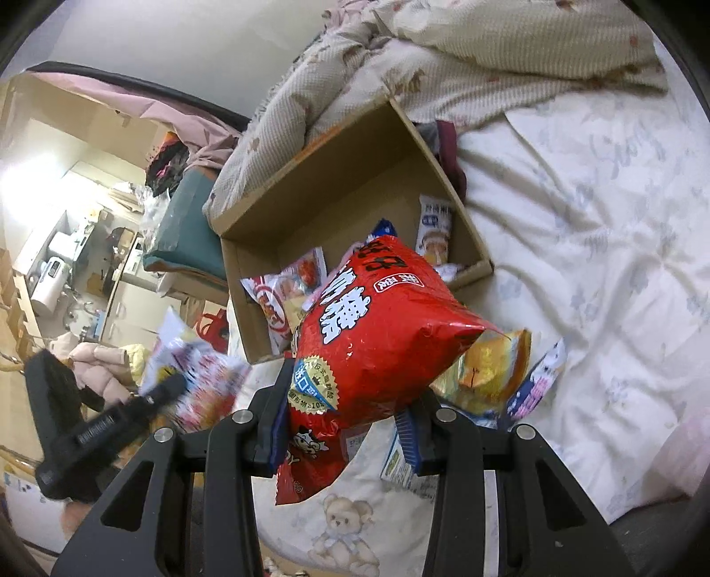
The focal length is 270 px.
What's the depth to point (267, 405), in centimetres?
It's about 8.4 cm away.

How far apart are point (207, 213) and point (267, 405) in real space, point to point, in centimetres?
It comes to 70.9 cm.

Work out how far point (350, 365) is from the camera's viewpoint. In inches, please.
I'd say 3.0 in.

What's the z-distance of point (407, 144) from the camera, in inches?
Its depth is about 10.9 in.

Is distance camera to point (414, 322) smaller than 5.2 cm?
no

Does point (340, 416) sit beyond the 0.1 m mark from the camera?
no

